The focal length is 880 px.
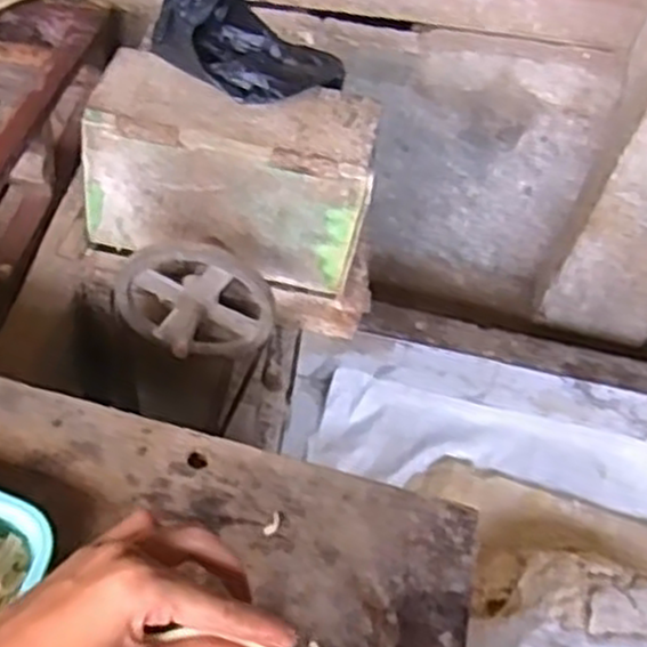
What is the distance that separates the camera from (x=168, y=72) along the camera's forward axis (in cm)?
105.3

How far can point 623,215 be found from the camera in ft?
5.938

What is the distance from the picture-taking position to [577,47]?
5.836ft

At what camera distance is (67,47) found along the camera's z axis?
141.2 cm

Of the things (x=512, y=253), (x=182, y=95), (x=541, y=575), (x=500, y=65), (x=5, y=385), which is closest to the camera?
(x=5, y=385)

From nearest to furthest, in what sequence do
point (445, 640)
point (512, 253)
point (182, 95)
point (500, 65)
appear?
point (445, 640), point (182, 95), point (500, 65), point (512, 253)

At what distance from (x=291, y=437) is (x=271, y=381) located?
1.842ft

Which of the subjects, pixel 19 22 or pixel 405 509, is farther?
pixel 19 22

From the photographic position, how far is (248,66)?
3.312 feet

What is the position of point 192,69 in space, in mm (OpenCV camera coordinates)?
(-156, -303, 1017)

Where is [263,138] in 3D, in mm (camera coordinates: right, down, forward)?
(-70, -216, 1011)

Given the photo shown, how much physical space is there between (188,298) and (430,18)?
0.966 m

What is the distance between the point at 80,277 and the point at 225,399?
27.7 cm

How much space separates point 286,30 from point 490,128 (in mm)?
474

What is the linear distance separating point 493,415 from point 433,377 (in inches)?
6.01

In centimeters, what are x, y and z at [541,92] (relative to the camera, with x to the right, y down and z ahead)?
(44.2, -47.1, 180.4)

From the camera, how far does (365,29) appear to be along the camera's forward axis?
1.760 meters

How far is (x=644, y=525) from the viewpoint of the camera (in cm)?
177.5

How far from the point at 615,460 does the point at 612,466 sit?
0.014 metres

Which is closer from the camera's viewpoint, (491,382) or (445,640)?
(445,640)

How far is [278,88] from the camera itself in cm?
102.7

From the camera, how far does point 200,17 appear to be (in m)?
1.020

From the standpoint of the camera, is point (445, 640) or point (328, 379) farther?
point (328, 379)
